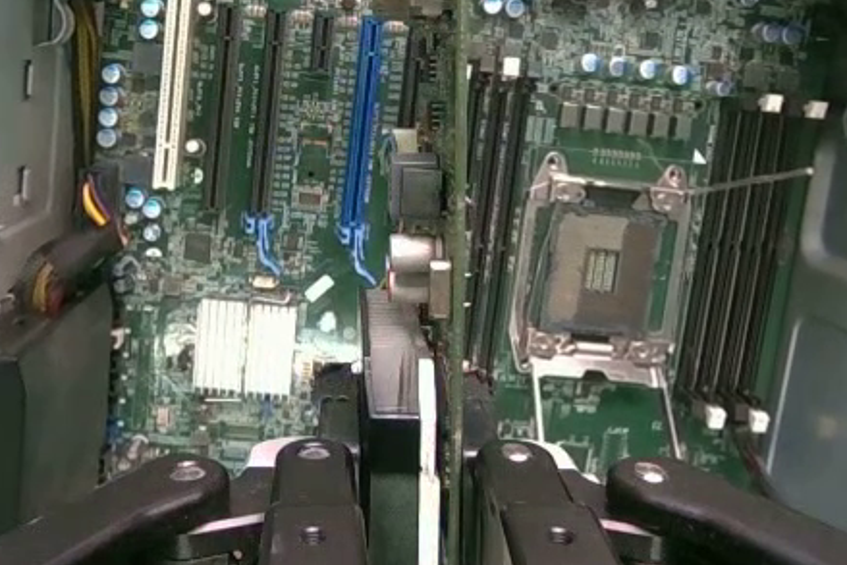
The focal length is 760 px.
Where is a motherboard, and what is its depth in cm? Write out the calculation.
Position in the image: (629, 66)
Endpoints: (120, 179), (801, 185)
Size in the image = √((801 - 120)² + (185 - 179)²) = 681 px
True size ≈ 30.7 cm
Distance = focal length · true size / size in the image = 760 · 30.7 / 681 = 34.3 cm
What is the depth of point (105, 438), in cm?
33.9
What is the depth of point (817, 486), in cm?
32.4
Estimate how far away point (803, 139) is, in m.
0.342
